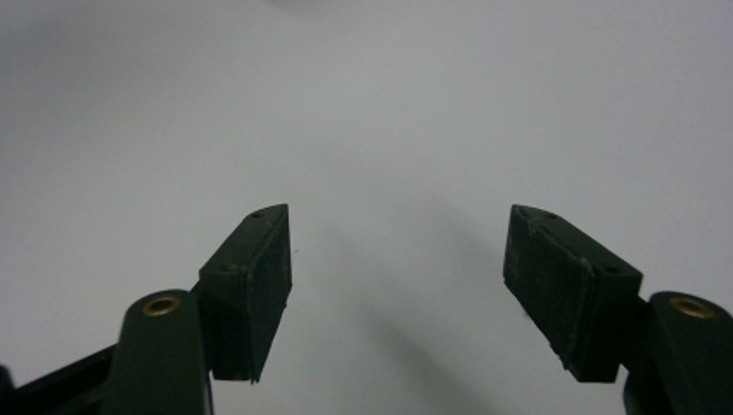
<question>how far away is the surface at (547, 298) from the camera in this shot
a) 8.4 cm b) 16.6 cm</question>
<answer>a)</answer>
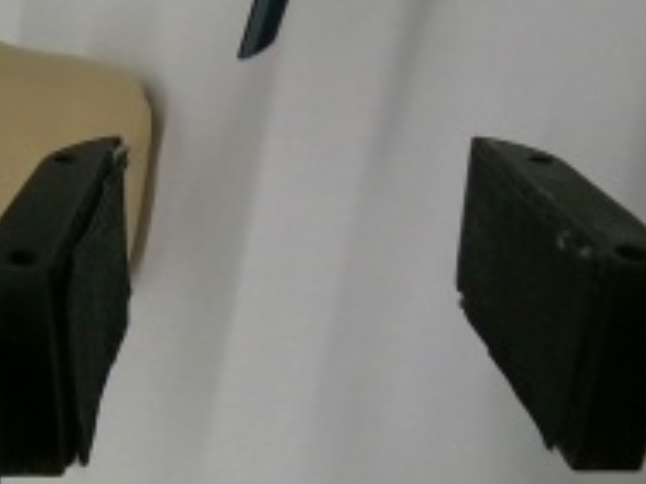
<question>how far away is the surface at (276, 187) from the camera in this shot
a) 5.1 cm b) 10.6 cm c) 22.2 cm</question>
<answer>c)</answer>
